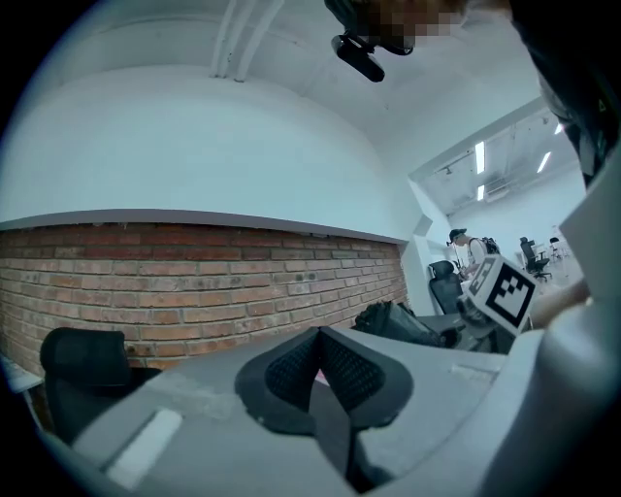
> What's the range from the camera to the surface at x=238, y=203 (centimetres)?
approx. 46.8 cm
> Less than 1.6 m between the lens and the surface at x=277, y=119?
yes
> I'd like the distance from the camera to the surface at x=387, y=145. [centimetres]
approx. 144.9 cm
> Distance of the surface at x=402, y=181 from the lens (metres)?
approx. 1.271 m
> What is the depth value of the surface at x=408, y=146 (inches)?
approx. 49.2 in
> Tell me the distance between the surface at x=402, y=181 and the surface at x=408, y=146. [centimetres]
approx. 48.0 cm
